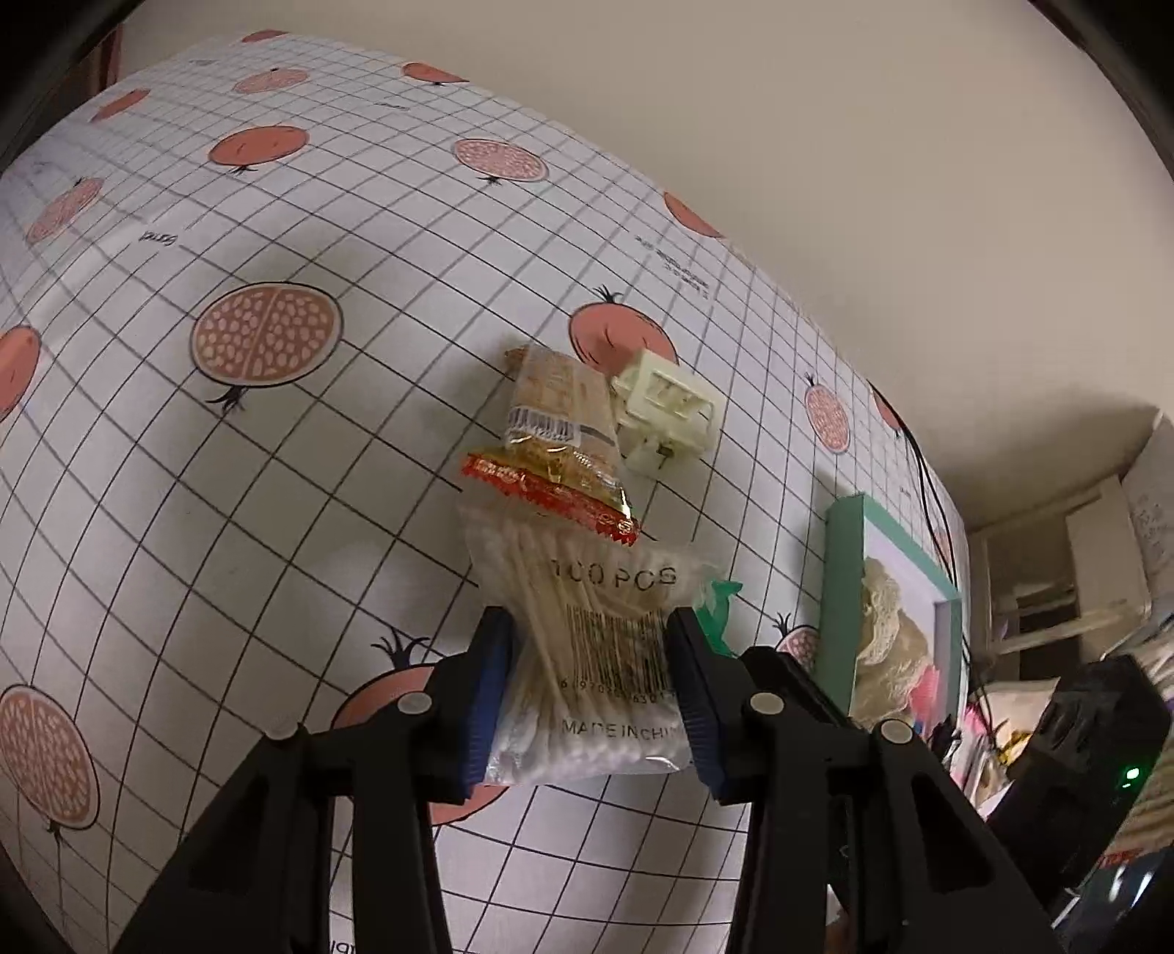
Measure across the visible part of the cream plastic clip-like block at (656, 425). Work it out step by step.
Real size ≈ 5.5 cm
Opposite edges: (634, 470), (685, 368)
Size in the image = √((685 - 634)² + (470 - 368)²) = 114 px
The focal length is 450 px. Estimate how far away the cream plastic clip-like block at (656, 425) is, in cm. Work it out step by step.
Distance from the camera = focal length · real size / size in the image = 450 · 5.5 / 114 = 21.7 cm
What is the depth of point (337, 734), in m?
0.069
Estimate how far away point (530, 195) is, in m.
0.247
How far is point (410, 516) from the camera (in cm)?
15.8
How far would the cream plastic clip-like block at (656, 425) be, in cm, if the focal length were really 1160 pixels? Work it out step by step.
Distance from the camera = focal length · real size / size in the image = 1160 · 5.5 / 114 = 56.0 cm
